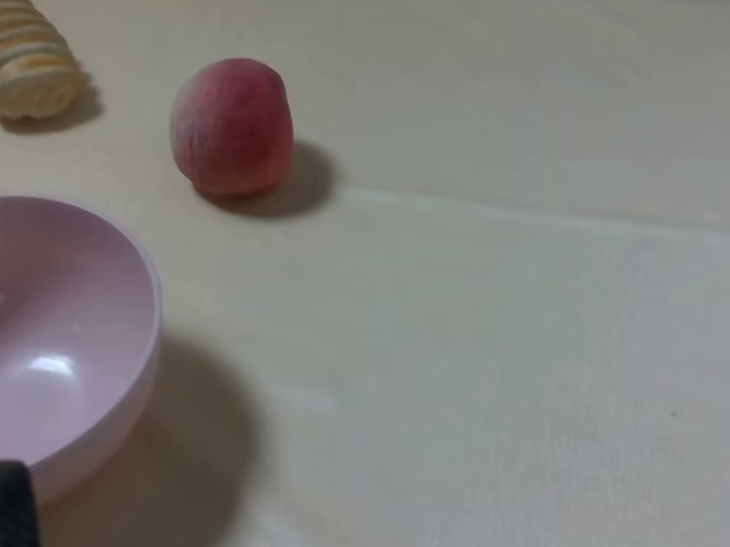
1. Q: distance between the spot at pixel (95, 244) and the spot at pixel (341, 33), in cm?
Estimated: 27.8 cm.
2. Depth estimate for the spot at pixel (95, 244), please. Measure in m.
That's 0.424 m.
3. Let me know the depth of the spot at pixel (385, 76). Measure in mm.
Its depth is about 605 mm.
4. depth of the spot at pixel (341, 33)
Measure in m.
About 0.635 m from the camera.
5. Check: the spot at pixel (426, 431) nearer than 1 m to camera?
yes
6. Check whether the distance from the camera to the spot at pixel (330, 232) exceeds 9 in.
yes
